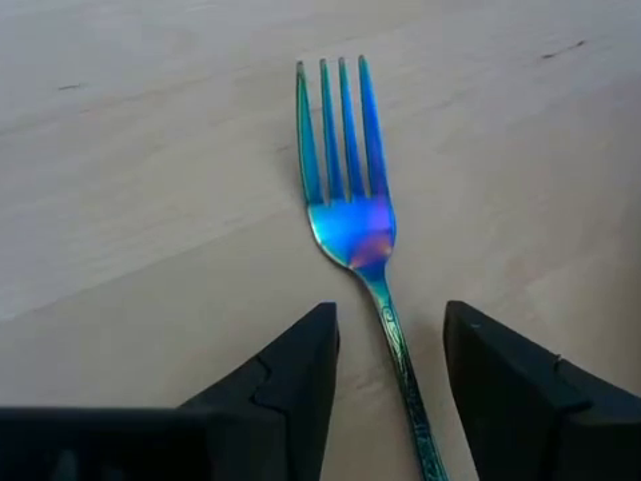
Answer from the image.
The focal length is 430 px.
Question: Camera-to-point x=622, y=254 range? Tell me briefly.
Answer: 0.115 meters from the camera.

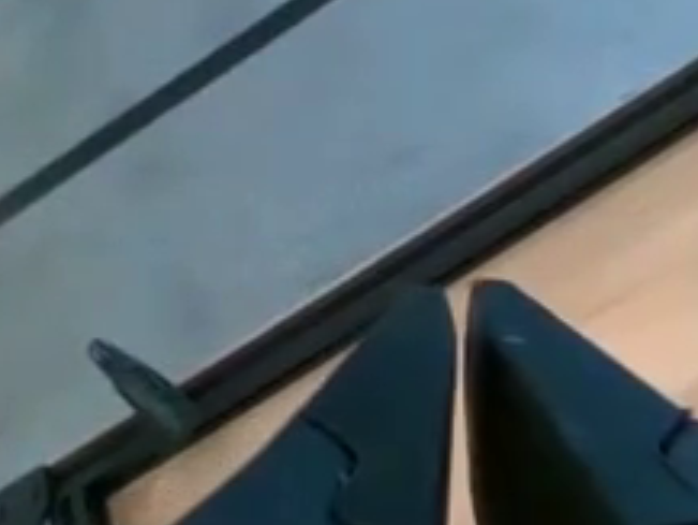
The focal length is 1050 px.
Question: Camera-to-point x=197, y=249 range? Tell me briefly.
Answer: 1.724 meters from the camera.

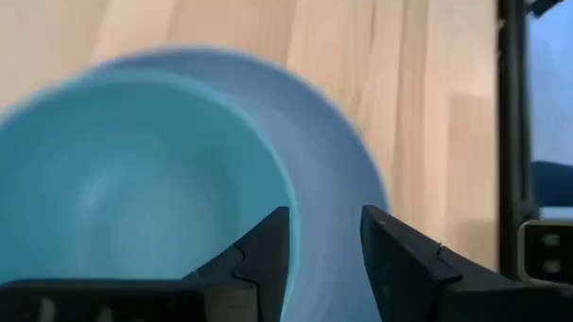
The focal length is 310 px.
Question: Camera-to-point x=517, y=142 range? Tell me briefly.
Answer: 0.279 meters from the camera.

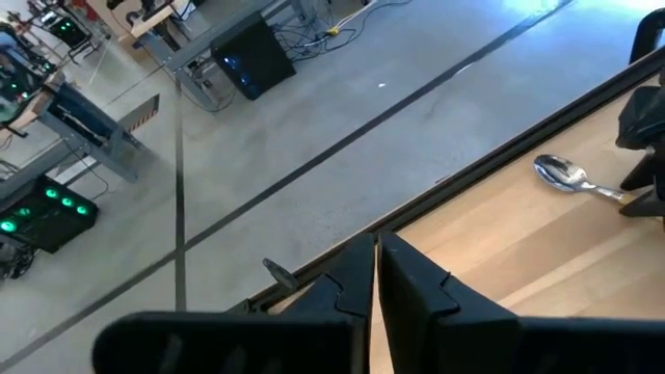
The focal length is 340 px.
Question: Camera-to-point x=247, y=61 range? Tell me briefly.
Answer: 2.552 meters from the camera.

